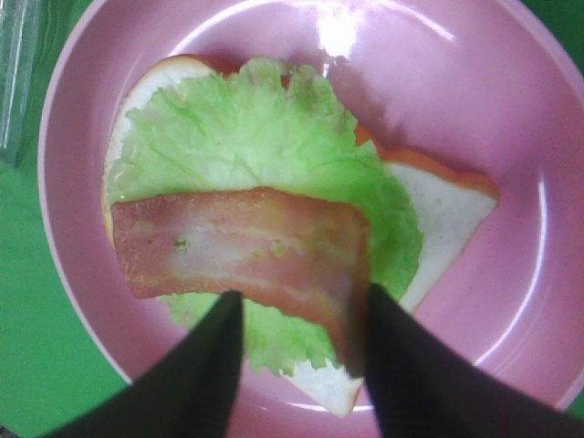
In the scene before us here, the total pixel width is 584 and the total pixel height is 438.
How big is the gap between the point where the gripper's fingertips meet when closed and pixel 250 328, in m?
0.066

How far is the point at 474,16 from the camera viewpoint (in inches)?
5.03

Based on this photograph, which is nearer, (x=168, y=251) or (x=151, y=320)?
(x=168, y=251)

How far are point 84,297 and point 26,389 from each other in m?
0.134

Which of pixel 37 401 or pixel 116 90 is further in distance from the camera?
pixel 37 401

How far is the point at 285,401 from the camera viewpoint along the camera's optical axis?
0.209 meters

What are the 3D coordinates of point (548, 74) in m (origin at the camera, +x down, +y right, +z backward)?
(-0.034, 0.067, -0.121)

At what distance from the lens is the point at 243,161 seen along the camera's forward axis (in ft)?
0.526

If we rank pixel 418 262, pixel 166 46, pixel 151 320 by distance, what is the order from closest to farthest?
1. pixel 418 262
2. pixel 166 46
3. pixel 151 320

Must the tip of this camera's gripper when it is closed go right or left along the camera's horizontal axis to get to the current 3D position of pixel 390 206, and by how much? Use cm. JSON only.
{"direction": "right", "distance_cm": 3.1}

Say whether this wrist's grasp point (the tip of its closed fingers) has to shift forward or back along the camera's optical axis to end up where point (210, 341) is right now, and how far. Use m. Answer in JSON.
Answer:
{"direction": "back", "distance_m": 0.030}

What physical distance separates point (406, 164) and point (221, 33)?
0.083m

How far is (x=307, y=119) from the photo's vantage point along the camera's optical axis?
0.148 m

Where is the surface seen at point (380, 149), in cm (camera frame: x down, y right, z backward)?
(-1.7, 2.8, -14.6)

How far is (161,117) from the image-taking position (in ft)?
0.536

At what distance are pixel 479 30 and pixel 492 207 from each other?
0.171 feet

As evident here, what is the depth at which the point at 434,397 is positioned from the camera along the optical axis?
0.069 meters

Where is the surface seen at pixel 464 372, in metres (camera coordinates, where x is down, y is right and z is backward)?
(0.028, 0.029, -0.077)

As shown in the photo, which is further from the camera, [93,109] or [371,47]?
[93,109]

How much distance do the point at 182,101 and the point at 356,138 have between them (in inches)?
2.44

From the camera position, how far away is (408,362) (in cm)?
8.1

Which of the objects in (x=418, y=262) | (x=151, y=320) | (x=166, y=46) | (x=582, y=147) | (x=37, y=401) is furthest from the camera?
(x=37, y=401)

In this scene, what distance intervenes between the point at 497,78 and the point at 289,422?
0.539 feet

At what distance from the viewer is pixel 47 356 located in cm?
26.8

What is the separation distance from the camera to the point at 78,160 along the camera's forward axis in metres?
0.191

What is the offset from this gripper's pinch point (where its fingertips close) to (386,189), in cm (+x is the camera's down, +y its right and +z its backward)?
(-3.5, 3.0, -2.5)

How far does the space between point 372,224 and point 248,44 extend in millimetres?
79
